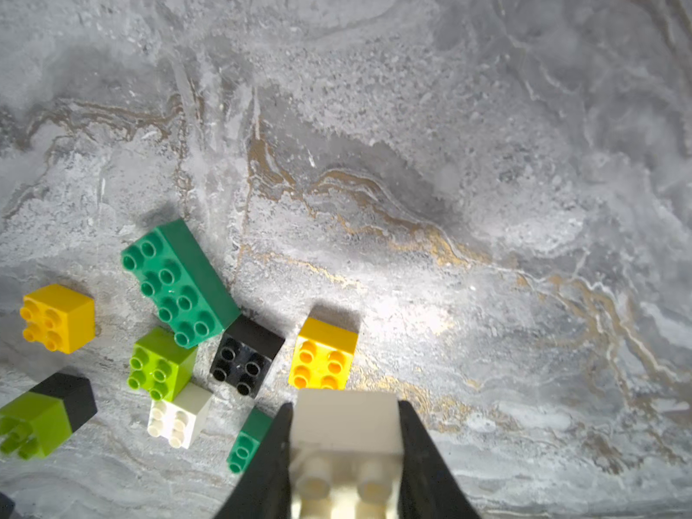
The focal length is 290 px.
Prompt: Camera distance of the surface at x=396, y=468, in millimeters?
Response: Approximately 74 millimeters.

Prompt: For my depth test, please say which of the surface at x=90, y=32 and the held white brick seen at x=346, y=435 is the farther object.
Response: The surface at x=90, y=32.

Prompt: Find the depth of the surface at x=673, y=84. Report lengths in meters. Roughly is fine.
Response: Approximately 0.11 meters.

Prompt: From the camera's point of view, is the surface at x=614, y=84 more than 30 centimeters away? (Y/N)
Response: N.

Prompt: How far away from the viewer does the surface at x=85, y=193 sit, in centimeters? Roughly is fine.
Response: Approximately 18 centimeters.

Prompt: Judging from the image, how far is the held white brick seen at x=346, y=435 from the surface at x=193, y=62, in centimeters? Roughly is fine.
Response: Approximately 17 centimeters.

